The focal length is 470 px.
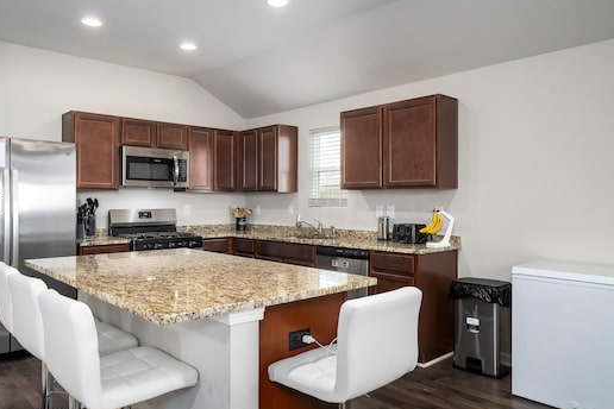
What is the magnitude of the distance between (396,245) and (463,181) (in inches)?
32.8

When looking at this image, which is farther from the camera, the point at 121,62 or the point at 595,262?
the point at 121,62

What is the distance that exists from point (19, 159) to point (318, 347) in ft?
10.4

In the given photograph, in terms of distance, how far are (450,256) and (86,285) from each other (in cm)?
302

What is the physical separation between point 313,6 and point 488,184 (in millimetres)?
2059

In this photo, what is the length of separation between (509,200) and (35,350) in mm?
3465

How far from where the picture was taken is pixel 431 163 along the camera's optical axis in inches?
157

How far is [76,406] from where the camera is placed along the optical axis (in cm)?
216

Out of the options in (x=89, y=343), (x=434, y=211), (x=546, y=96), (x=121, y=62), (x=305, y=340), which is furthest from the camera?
(x=121, y=62)

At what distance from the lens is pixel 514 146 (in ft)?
12.7

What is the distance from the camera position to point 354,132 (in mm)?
4626

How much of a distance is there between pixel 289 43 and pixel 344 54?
0.55 metres

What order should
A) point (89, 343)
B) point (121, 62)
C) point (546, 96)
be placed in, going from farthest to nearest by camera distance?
1. point (121, 62)
2. point (546, 96)
3. point (89, 343)

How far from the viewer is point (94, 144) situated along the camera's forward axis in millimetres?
4722

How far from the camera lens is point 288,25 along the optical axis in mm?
4062

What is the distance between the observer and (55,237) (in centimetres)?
408

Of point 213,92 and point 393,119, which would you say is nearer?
point 393,119

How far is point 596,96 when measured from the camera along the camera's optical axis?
3.41 metres

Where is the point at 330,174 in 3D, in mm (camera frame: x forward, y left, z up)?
(5435, -267, 351)

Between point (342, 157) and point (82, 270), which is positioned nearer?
point (82, 270)

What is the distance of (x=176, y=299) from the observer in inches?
68.1

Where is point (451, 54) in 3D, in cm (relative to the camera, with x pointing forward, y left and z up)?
(397, -121, 126)

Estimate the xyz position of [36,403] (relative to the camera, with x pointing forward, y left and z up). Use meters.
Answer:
(2.99, 1.74, -1.28)
